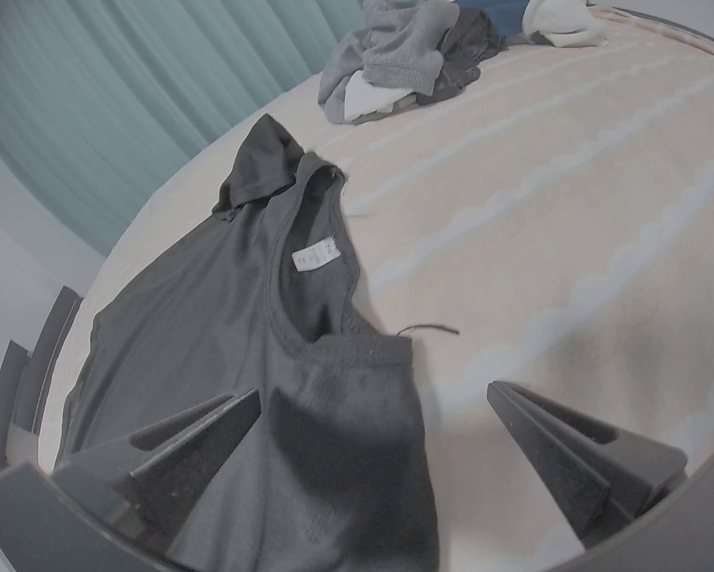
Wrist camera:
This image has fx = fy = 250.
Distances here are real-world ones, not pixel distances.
<question>Tell me the distance between point <205, 390> and point <329, 418>.</question>
<answer>roughly 10.2 cm</answer>
<question>Tell me the distance between point <487, 266> and point <493, 386>.</question>
<answer>roughly 5.7 cm</answer>
<question>Tell me the distance between point <458, 88> and point <418, 256>.</question>
<answer>roughly 24.8 cm</answer>
<question>Give me the depth of point <205, 390>.</question>
<answer>roughly 15.3 cm</answer>
<question>is the camera less than 30 cm away from point <418, 256></question>
<answer>yes</answer>
